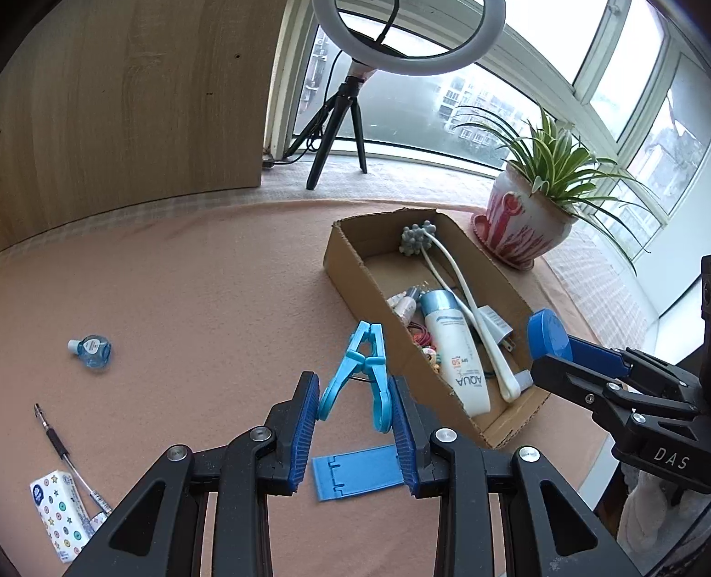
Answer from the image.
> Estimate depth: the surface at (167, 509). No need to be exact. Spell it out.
Four centimetres.
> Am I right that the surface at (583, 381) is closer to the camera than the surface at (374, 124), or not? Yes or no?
Yes.
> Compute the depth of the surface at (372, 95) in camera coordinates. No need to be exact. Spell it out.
Forty-nine centimetres.
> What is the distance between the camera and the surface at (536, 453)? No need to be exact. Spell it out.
Six centimetres.
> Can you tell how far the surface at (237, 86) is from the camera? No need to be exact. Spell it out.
Twenty-eight centimetres.
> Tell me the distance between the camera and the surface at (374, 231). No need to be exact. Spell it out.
Thirty-two centimetres.
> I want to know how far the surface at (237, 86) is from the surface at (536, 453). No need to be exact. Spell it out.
Forty-four centimetres.
